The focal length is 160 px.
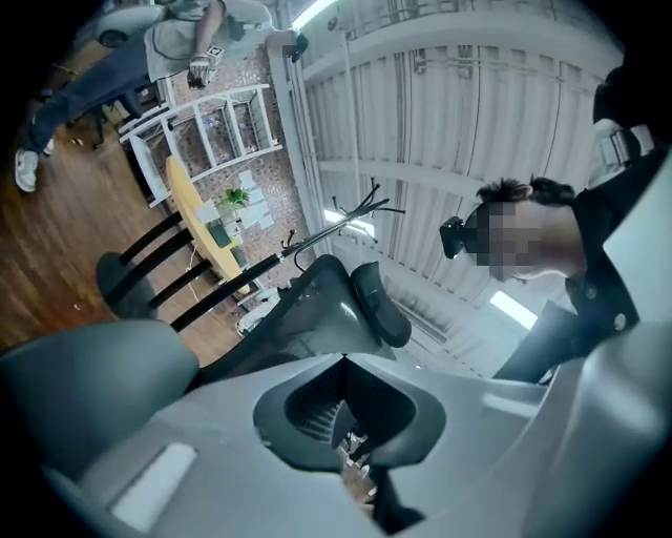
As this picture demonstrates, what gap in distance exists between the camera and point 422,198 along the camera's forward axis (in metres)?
1.77

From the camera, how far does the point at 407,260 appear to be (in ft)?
8.29

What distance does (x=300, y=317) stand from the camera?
1.178ft

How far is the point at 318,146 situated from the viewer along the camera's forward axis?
2.50 m

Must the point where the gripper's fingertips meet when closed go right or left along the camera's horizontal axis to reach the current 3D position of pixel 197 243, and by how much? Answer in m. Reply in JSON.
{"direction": "left", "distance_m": 0.538}

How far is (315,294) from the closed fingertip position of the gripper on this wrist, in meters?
0.29

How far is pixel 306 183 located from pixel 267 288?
2.36 metres

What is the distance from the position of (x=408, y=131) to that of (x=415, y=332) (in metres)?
3.21

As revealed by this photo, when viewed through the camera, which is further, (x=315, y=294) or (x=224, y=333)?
(x=224, y=333)

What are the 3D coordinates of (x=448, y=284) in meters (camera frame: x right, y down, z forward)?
(1.649, 0.194, 2.121)

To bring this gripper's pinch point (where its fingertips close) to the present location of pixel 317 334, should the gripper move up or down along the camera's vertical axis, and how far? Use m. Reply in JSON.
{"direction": "down", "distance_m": 0.106}

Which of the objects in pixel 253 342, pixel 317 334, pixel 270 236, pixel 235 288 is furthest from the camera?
pixel 270 236

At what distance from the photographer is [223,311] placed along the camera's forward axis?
6.529 ft

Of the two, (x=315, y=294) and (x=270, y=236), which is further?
(x=270, y=236)

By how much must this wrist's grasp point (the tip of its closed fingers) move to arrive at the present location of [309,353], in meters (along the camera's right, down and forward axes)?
(-0.082, 0.147, 0.248)

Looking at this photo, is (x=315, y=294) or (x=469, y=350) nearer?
(x=315, y=294)

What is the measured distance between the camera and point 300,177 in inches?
107.37

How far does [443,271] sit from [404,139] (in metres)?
1.85

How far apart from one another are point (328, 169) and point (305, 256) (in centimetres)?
197.4

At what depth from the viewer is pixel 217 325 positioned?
5.289 ft

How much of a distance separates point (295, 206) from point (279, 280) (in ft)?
5.38

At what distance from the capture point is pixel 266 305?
7.736ft

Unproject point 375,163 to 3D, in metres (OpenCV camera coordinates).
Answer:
(0.456, -1.384, 1.777)

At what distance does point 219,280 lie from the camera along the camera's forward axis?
248.7cm

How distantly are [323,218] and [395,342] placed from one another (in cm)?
290.5

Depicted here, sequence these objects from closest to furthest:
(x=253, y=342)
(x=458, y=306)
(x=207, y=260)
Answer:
(x=253, y=342), (x=207, y=260), (x=458, y=306)

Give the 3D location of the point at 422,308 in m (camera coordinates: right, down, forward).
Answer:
(1.570, 0.702, 2.768)
